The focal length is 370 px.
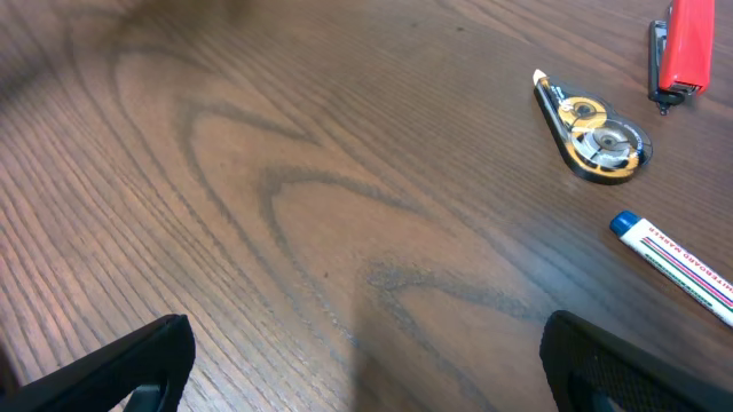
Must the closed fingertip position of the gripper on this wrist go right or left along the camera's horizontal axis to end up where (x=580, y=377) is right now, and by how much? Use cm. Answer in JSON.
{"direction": "right", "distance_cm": 4.6}

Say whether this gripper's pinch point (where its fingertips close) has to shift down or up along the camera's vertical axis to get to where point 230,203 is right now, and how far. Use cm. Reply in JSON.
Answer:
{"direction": "up", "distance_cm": 3.6}

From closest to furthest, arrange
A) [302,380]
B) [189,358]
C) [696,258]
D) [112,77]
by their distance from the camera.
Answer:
[189,358], [302,380], [696,258], [112,77]

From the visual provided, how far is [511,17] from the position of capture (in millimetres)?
312

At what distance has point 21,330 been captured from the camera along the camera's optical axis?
19.4cm

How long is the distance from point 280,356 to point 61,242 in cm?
15.4

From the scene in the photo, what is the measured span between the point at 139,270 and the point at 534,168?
24.1 centimetres

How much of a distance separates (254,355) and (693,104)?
0.321m

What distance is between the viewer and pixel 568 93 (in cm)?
24.8

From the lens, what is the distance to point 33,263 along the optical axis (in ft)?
0.700

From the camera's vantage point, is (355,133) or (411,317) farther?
(355,133)

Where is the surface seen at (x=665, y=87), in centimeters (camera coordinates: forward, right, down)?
(23.5, 19.4, -7.5)

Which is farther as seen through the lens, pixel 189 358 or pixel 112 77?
pixel 112 77

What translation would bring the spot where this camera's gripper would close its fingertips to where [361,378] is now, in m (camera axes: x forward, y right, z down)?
(0.079, -0.001, 0.047)

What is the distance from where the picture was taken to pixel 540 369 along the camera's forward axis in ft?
0.563

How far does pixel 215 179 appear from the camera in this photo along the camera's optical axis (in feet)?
0.782

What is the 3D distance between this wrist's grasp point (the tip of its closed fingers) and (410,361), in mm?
94

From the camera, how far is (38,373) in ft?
0.597

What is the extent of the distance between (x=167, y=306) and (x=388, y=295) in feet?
0.385

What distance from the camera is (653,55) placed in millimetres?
271

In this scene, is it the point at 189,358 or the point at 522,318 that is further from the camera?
the point at 522,318

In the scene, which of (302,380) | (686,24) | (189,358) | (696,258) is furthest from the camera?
(686,24)

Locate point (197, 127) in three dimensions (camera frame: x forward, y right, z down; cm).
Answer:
(26.2, -11.7, -5.4)

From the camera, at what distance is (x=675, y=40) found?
241 mm

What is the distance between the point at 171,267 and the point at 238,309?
0.162 feet

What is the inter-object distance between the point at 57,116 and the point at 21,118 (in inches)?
1.09

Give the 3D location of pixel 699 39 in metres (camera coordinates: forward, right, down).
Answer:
(0.235, 0.214, -0.105)
